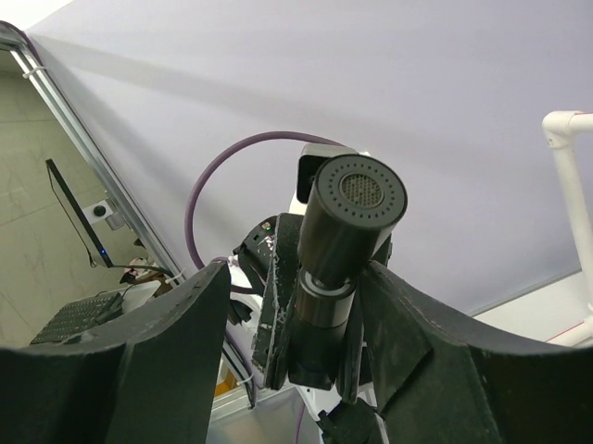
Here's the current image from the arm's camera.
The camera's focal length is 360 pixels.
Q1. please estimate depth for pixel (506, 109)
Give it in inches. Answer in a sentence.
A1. It's 28.4 inches away.

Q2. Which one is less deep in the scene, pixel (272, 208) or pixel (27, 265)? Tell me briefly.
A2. Should be pixel (272, 208).

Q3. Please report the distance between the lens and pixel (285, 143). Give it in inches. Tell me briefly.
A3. Depth: 29.0 inches.

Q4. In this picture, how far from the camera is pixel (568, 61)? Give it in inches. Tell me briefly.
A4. Estimated at 27.5 inches.

